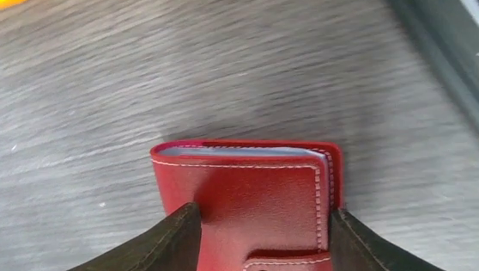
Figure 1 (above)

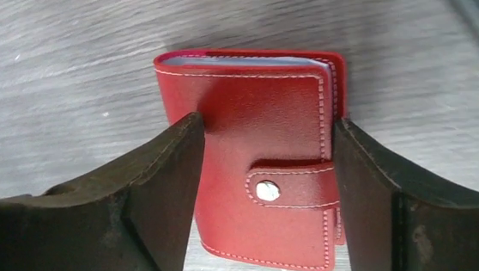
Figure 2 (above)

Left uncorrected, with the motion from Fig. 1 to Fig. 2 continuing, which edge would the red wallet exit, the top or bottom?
Top
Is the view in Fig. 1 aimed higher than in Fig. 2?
Yes
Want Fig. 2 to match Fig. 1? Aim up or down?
Up
